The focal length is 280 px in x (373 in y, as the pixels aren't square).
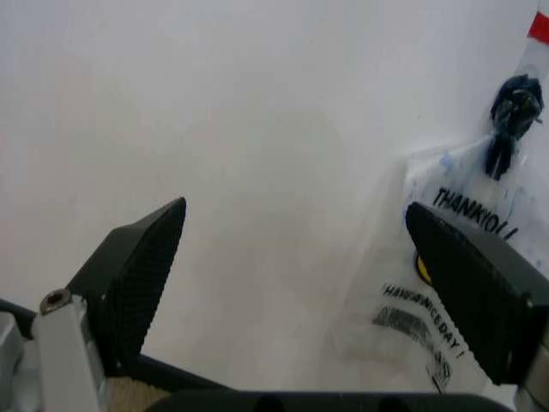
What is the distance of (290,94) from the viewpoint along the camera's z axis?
423 mm

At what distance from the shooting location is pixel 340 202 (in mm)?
466

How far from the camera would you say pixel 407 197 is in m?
0.426

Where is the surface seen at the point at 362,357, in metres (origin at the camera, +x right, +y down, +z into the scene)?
(0.180, 0.221, 0.552)

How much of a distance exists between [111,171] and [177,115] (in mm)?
141

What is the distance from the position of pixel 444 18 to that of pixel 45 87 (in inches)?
24.01

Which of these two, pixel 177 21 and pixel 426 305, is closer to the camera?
pixel 177 21

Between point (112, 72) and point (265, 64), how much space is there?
0.237 metres

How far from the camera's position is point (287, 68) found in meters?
0.412

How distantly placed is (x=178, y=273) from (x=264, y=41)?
337mm

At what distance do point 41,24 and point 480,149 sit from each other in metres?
0.686

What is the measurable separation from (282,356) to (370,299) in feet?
0.638

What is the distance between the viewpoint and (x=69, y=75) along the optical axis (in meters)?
0.428

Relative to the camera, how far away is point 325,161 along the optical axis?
0.449 m

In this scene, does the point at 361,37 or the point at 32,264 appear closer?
the point at 361,37

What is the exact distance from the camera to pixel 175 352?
0.566 m

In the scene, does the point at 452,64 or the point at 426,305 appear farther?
the point at 426,305

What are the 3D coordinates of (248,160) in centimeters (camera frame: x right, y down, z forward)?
(-3.9, -6.0, 45.2)

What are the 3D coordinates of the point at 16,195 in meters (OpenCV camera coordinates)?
(-0.454, -0.019, 0.487)

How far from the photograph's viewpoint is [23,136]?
0.458 m

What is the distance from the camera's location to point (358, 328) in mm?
521
